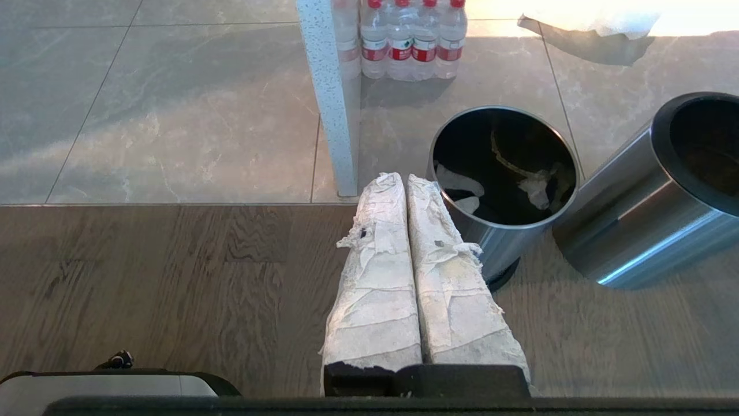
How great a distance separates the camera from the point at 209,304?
2.379 feet

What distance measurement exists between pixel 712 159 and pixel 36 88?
1.519 meters

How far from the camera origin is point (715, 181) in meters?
0.585

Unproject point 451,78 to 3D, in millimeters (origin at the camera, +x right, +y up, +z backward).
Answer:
(213, 351, -991)

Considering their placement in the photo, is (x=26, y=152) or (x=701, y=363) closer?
(x=701, y=363)

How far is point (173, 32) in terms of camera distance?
109.2 centimetres

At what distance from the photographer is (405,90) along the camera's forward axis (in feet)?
3.195

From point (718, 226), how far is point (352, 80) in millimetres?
618

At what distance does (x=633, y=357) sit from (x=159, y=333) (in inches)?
34.45

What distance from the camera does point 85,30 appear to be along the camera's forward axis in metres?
1.110

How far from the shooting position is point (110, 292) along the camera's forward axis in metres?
0.741

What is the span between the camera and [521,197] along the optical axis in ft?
2.053

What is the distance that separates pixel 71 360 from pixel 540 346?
0.865 metres

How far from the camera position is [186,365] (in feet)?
2.237

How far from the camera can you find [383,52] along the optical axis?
0.913 m

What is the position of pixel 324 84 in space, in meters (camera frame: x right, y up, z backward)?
(-0.067, 0.180, -0.532)

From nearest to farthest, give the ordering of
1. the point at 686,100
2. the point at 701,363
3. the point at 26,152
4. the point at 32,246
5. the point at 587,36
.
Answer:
the point at 686,100, the point at 701,363, the point at 32,246, the point at 26,152, the point at 587,36

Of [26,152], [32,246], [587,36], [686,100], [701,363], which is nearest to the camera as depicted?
[686,100]

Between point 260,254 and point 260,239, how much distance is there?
0.111 ft

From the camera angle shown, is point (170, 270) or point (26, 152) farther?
point (26, 152)

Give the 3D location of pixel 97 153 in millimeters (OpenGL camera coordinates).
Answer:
(-659, 136, -893)

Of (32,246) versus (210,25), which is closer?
(32,246)

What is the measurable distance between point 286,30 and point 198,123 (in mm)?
393
